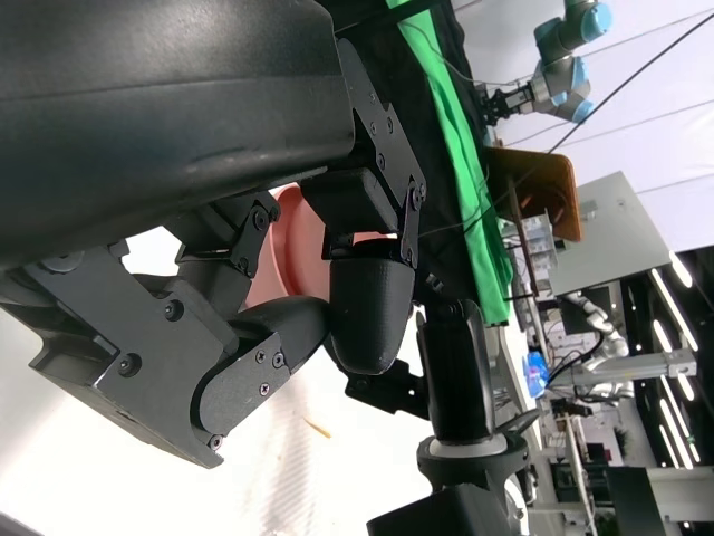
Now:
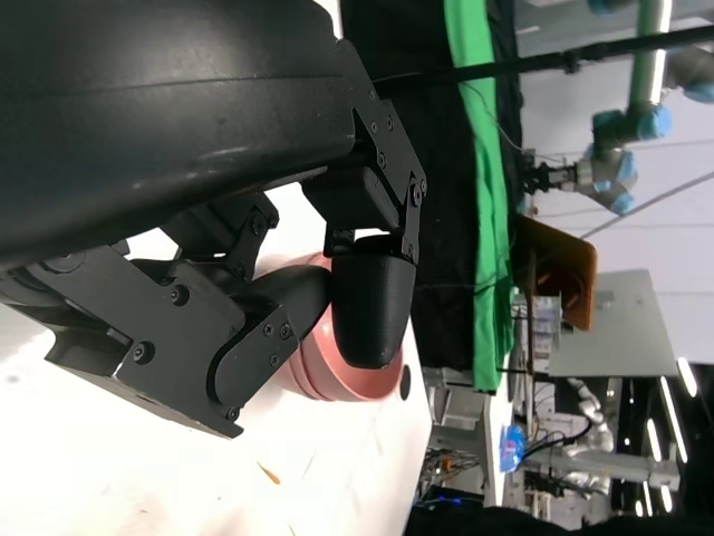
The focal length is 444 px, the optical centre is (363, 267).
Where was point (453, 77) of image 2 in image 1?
[391, 19]
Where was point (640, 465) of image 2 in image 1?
[657, 360]
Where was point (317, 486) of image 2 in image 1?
[367, 434]
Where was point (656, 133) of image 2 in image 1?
[599, 30]
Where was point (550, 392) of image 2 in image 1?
[557, 317]
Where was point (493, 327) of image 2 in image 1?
[490, 260]
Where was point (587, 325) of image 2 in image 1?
[578, 235]
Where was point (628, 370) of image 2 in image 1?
[625, 269]
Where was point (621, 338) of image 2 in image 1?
[613, 242]
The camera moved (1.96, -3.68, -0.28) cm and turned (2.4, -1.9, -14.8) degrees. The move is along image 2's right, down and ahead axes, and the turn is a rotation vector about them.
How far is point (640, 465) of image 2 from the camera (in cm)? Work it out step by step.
Same point in image 1: (657, 360)
Lens distortion: small
Corrected for the turn = (657, 360) rotated by (-2.4, 1.9, 14.8) degrees = (645, 459)
Parallax in y = 459 - 465 = -6 px, too small to triangulate
Depth by eye ≈ 240.8 cm
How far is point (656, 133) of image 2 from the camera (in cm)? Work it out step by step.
Same point in image 1: (599, 30)
Lens distortion: small
Corrected for the turn = (599, 30) rotated by (-2.4, 1.9, 14.8) degrees = (664, 118)
Parallax in y = 118 - 133 = -15 px
Pixels from centre = 118 - 267 = -149 px
Depth = (focal length × move down - pixels from centre × move ahead) / parallax = (444 × (-3.68) - (-149) × (-0.28)) / (-15) = (-1633.92 - 41.72) / (-15) = -1675.64 / (-15) = 111.7 cm
